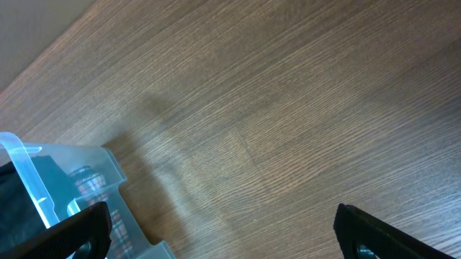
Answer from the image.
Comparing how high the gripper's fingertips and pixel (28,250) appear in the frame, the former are higher.
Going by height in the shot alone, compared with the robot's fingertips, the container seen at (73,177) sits higher.
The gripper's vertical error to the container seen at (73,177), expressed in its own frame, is 105 millimeters down.
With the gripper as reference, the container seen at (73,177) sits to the left.
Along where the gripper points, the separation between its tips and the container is 166 millimeters.
